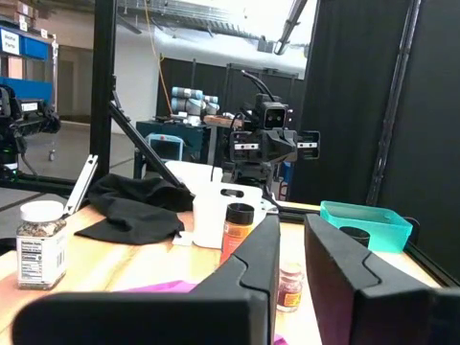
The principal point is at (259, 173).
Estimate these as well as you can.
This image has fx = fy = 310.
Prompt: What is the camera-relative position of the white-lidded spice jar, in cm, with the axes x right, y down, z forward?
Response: (-27.2, 7.6, 37.8)

